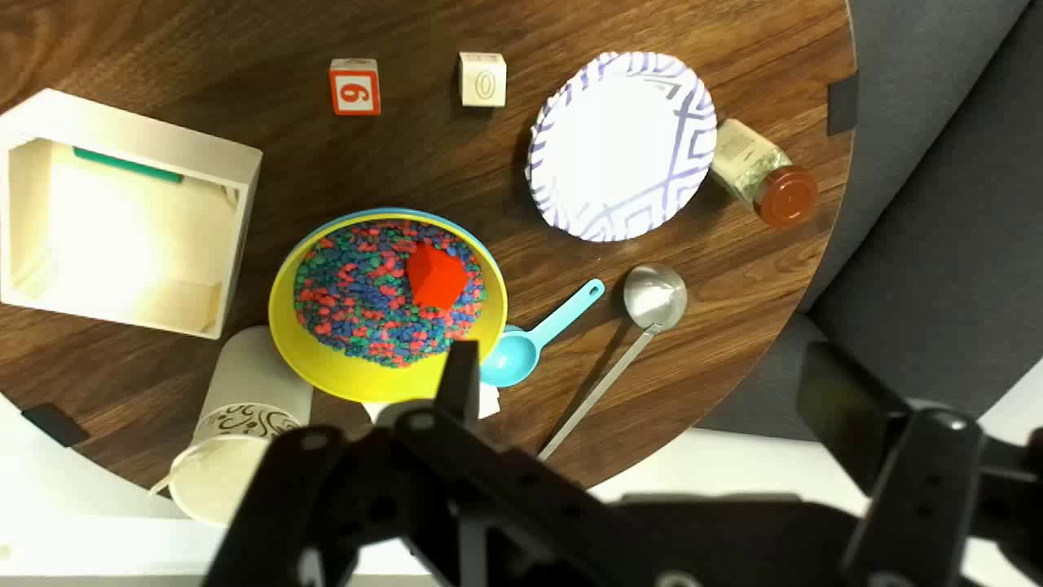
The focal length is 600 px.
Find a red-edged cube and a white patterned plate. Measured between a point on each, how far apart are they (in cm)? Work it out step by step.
Red-edged cube: pixel (353, 72), depth ≈ 39.3 cm
White patterned plate: pixel (624, 131), depth ≈ 47.9 cm
Offset across the image ≈ 19.3 cm
Depth offset = 47.9 − 39.3 = 8.6 cm
Distance = √(offset across the image² + depth offset²) = √(19.3² + 8.6²) = 21.1 cm
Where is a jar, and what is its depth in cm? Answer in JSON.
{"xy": [769, 184], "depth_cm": 42.7}
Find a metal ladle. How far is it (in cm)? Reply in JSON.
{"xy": [653, 288], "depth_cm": 54.3}
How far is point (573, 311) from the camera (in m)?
0.567
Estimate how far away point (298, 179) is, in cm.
45.7
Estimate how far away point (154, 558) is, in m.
1.078
